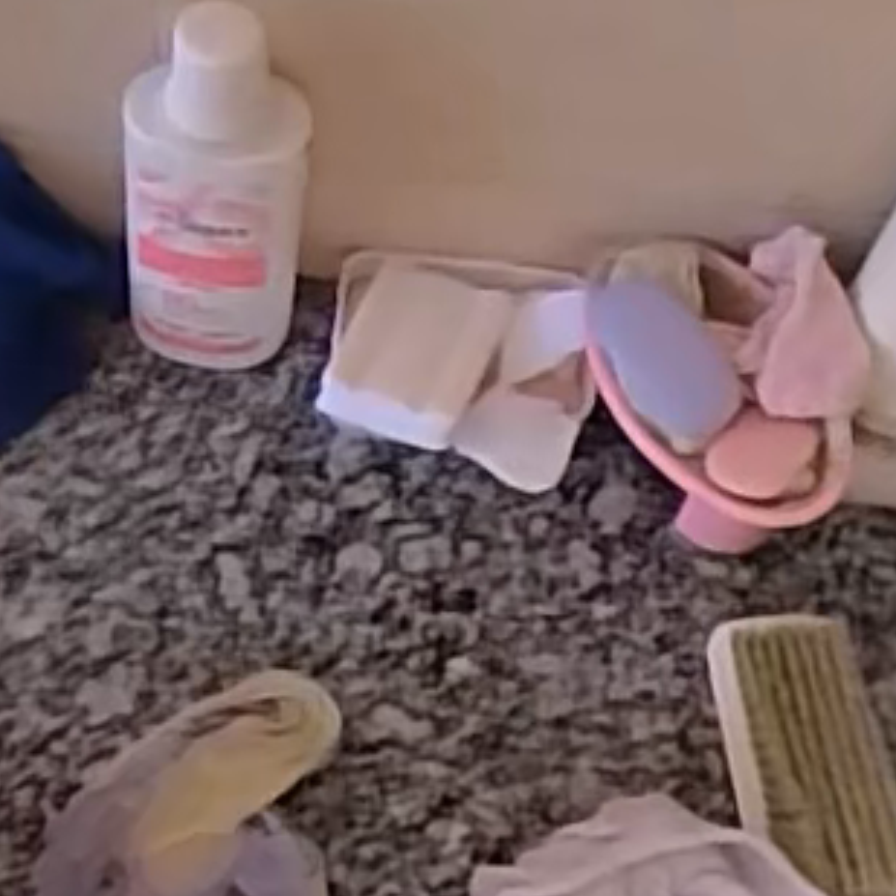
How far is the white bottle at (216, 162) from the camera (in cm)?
73.0
